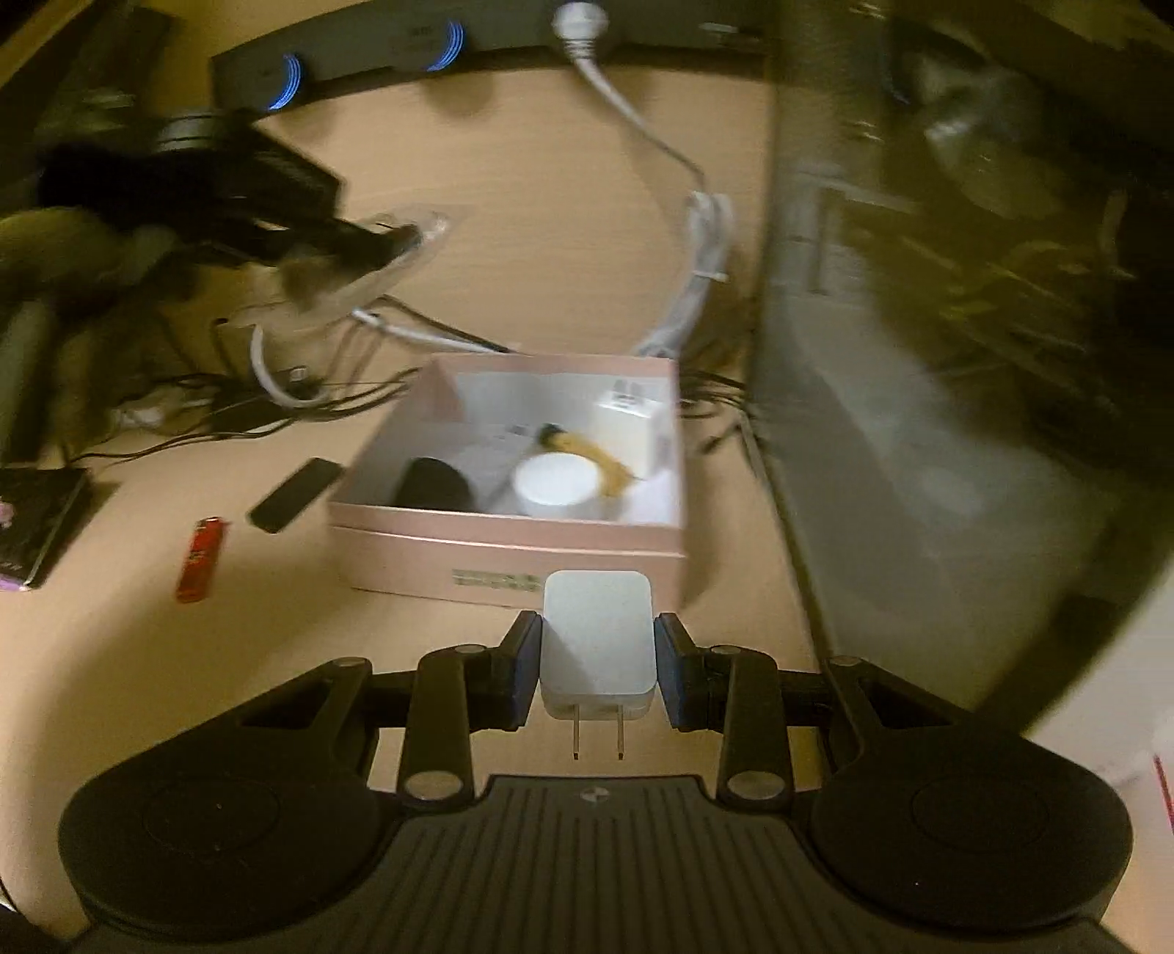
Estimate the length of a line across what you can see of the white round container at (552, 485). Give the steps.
Actual size ≈ 5.4 cm
Edge pixels: (513, 485), (602, 487)
Size in pixels = √((602 - 513)² + (487 - 485)²) = 89 px
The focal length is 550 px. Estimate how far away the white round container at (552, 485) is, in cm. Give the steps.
Distance = focal length × actual size / size in pixels = 550 × 5.4 / 89 = 33.4 cm
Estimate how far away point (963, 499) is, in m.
0.163
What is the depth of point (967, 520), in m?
0.160
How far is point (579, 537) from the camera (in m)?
0.276
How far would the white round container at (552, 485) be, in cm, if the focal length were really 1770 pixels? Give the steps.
Distance = focal length × actual size / size in pixels = 1770 × 5.4 / 89 = 107.4 cm
